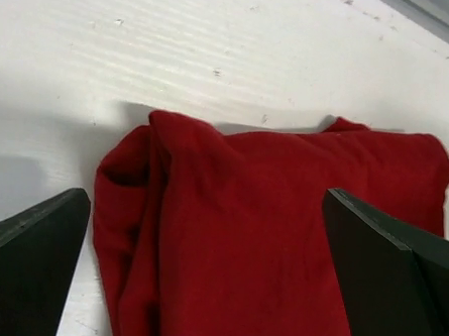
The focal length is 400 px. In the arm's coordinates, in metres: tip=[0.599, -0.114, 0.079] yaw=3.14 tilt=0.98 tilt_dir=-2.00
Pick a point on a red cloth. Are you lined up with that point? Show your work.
Red cloth: pixel (268, 230)
Where the gripper would land, going straight down: (148, 185)
Gap right in the image ≈ 0.068 m
Gap up in the image ≈ -0.029 m
Image right, in the arm's axes = (cos(yaw), sin(yaw)) = (cos(3.14), sin(3.14)) = (-1.000, 0.002)
Image up, in the arm's axes = (-sin(yaw), cos(yaw)) = (-0.002, -1.000)
Move = gap right × image right + gap up × image up = 0.068 × (-1.000, 0.002) + (-0.029) × (-0.002, -1.000) = (-0.068, 0.029) m
Target = tip + move = (0.599, -0.114) + (-0.068, 0.029) = (0.531, -0.085) m
Length of the move = √((-0.068)² + 0.029²) = 0.074 m
Lined up (within 0.02 m)? 0.074 ≥ 0.02, so no
